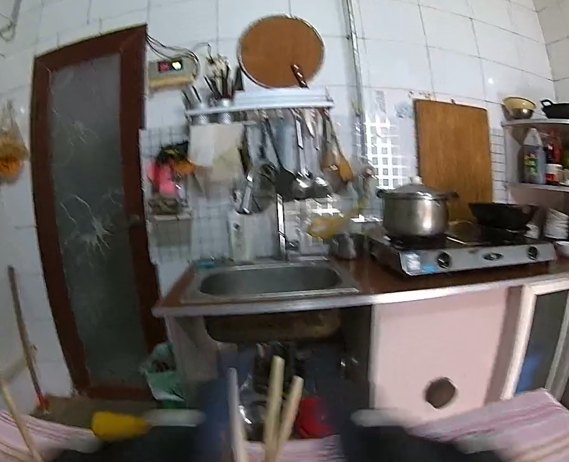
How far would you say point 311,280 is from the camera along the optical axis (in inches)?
42.79

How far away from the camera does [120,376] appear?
1.517 metres

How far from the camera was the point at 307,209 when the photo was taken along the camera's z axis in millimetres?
1400

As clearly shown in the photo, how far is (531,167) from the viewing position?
52.71 inches

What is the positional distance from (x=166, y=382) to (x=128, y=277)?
57.2 cm

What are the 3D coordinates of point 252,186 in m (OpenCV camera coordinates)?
(-0.122, -0.175, 1.322)

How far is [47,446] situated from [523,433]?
62.6 cm

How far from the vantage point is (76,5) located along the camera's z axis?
123.1cm

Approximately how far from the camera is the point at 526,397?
360 mm

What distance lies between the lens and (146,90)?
1.334 meters

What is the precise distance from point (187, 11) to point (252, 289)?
1.284 meters

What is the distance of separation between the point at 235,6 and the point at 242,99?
50.4 centimetres

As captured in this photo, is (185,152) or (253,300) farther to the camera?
(185,152)

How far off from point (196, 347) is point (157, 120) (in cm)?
95.6

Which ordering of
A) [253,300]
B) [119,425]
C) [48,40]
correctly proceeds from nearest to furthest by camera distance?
[119,425], [253,300], [48,40]

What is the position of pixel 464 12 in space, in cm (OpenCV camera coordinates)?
(97.9, -121.8, 138.6)

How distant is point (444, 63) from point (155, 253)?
1.654 metres

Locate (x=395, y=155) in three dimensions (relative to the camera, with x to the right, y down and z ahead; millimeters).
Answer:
(490, -344, 1438)

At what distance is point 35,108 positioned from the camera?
1297mm

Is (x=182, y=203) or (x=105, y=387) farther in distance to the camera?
(x=105, y=387)

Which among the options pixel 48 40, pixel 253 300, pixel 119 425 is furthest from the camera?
pixel 48 40

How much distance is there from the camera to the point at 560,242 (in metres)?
1.244
